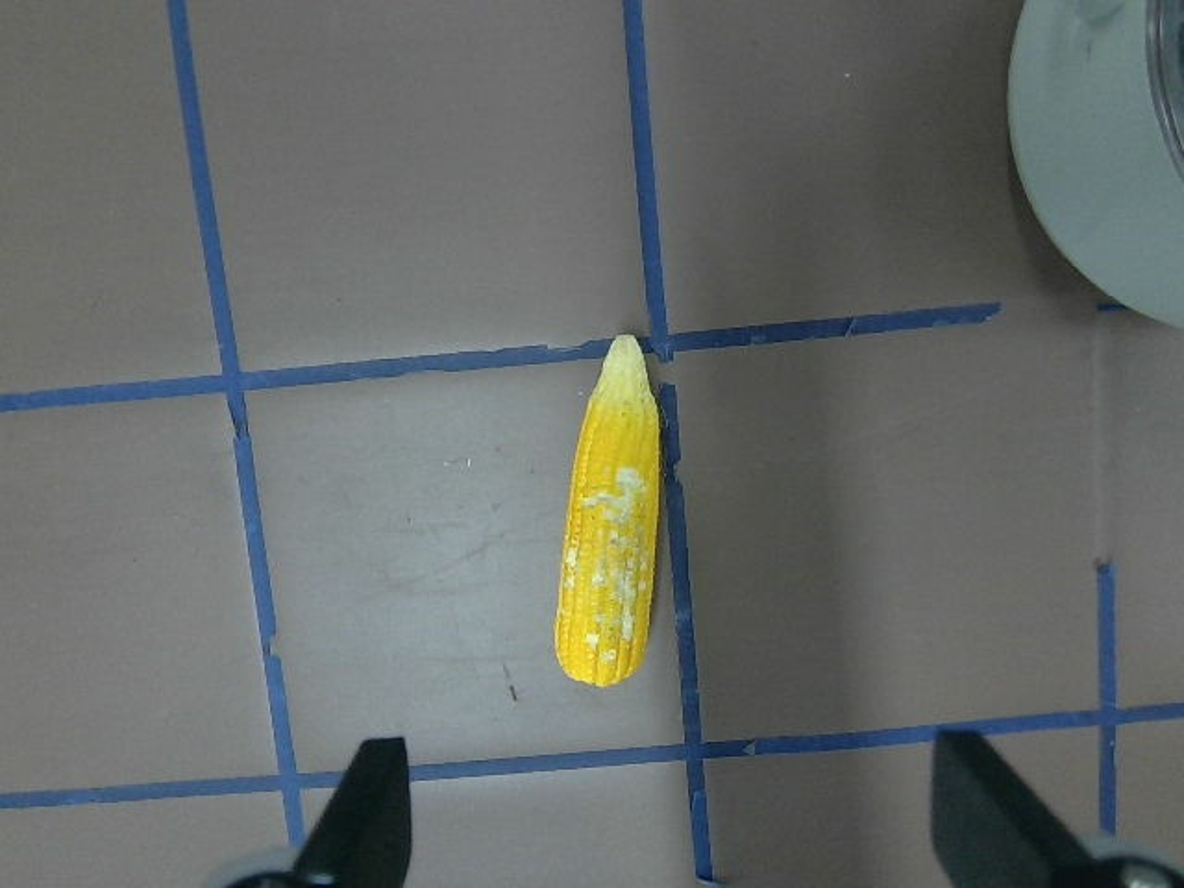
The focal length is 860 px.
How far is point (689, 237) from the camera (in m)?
0.469
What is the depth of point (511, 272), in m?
0.473
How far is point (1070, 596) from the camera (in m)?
0.492
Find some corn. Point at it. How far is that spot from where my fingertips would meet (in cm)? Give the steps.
Where the fingertips would meet: at (663, 754), depth ≈ 16.0 cm
Corn: at (611, 541), depth ≈ 44.5 cm
Forward = object depth - fingertip depth = 44.5 - 16.0 = 28.5 cm
Right of the fingertips ≈ -0.6 cm
Down from the fingertips ≈ -0.7 cm
Total distance = √(forward² + right² + down²) = √(28.5² + (-0.6)² + (-0.7)²) = 28.5 cm
